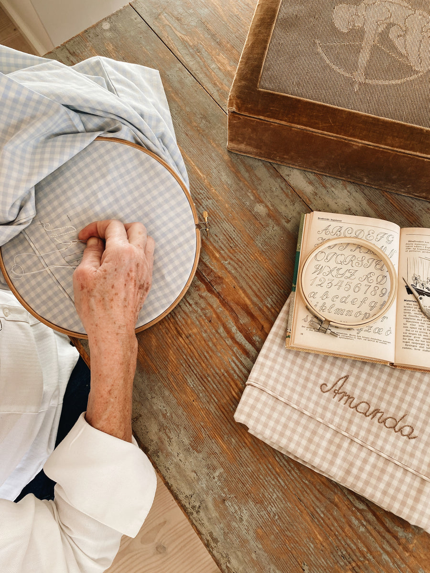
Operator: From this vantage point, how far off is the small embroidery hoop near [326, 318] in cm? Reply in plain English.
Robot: 54.6 cm or so.
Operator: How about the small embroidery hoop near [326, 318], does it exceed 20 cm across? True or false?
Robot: false
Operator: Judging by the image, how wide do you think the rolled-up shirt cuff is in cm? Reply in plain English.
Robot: I'd say 13.4 cm.
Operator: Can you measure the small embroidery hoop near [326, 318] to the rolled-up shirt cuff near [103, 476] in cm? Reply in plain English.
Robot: It's about 33.1 cm.
